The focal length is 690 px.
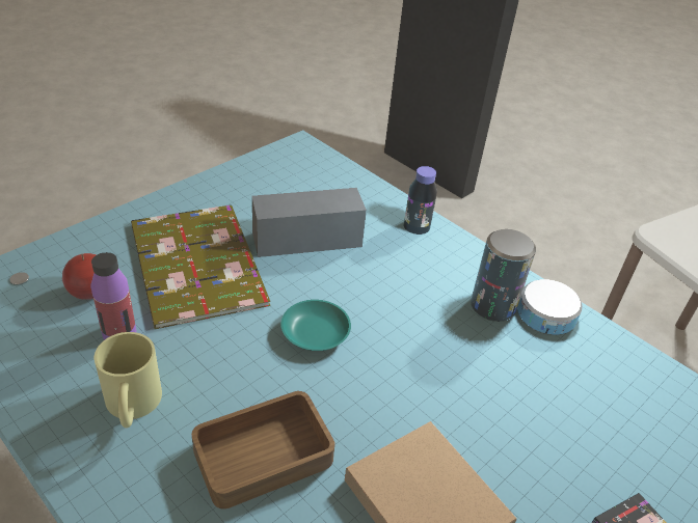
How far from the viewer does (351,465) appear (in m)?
0.758

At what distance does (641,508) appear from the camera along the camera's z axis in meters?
0.739

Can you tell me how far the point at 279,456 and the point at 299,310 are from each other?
0.749 ft

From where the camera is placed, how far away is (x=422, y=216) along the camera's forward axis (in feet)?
3.601

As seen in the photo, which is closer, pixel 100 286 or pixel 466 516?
pixel 466 516

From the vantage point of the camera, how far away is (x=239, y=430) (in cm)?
80.9

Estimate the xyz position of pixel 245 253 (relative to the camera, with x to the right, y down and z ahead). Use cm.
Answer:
(-15.7, -1.2, 103.9)

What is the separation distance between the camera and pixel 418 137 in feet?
7.785

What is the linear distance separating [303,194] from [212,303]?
22.7 centimetres

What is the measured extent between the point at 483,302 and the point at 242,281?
13.57 inches

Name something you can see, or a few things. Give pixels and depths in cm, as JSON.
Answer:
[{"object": "bottle", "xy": [421, 201], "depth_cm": 108.0}, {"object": "bowl", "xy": [316, 325], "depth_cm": 94.5}, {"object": "can", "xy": [502, 274], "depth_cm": 92.2}, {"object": "block", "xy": [307, 221], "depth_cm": 102.7}]

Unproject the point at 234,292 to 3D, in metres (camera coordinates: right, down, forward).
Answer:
(-0.163, 0.044, 0.975)

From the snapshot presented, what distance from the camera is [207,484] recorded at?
74.3 cm

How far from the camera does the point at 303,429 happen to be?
2.680 ft

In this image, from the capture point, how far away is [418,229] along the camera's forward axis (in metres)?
1.116

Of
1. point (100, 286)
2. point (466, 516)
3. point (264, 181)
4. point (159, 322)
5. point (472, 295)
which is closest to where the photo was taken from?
point (466, 516)

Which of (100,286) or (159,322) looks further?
(159,322)

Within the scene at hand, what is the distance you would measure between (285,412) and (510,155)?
1975mm
